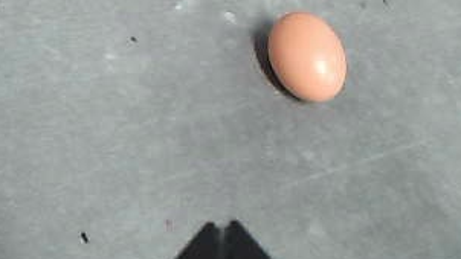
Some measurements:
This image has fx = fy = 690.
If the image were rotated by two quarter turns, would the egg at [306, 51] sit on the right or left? Left
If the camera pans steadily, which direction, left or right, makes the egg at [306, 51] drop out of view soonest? Left
